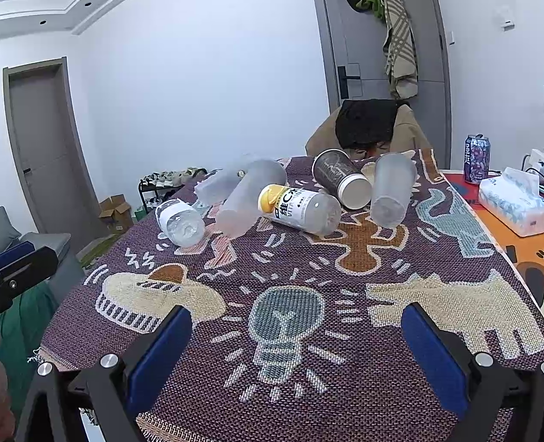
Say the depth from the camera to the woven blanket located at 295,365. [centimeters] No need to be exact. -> 21
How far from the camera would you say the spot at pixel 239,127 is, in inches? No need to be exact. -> 76
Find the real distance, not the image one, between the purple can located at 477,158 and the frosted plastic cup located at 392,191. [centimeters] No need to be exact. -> 30
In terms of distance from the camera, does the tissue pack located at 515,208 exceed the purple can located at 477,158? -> No
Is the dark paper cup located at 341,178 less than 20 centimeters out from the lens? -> No
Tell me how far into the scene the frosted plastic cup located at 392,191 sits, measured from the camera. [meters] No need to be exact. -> 0.37
